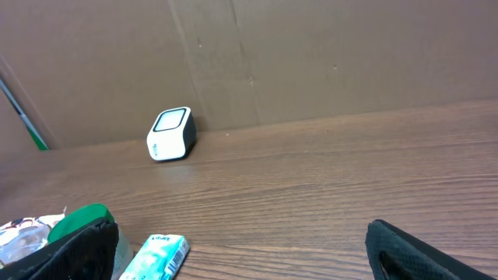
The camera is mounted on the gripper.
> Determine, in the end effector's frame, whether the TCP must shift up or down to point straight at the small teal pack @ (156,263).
down
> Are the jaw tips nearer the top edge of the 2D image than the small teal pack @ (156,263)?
yes
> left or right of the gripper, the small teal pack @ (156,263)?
left
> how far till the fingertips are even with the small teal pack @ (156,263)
~0.133 m
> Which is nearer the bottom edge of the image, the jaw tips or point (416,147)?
the jaw tips
